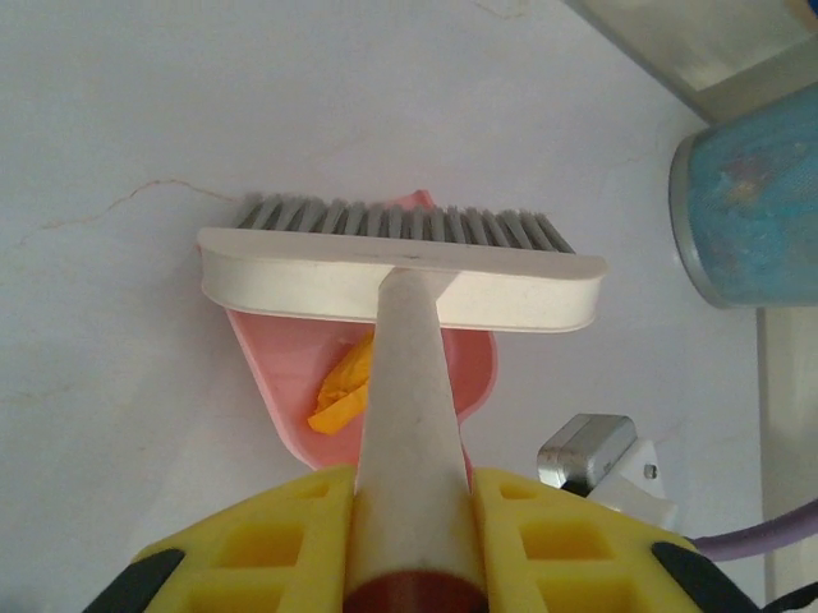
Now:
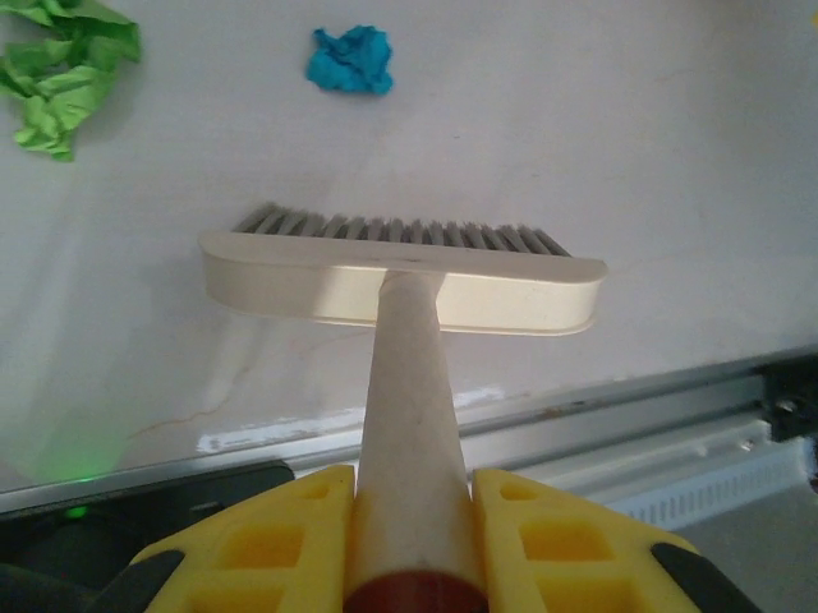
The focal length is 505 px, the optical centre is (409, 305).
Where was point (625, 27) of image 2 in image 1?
hidden
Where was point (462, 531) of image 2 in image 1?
on the gripper
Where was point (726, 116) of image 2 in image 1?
hidden
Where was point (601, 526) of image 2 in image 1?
on the gripper
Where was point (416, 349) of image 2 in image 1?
moved
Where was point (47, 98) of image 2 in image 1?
out of view
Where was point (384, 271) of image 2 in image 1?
moved
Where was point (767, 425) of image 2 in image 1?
out of view
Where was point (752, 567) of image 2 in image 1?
out of view
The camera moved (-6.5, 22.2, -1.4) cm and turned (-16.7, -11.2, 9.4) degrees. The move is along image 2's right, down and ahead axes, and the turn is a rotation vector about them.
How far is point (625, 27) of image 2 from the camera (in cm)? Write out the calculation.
Same point in image 1: hidden, so can't triangulate
Depth ≈ 34.4 cm
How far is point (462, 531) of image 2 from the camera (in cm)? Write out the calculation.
Same point in image 1: it moves with the camera, so can't triangulate
Depth ≈ 7.6 cm
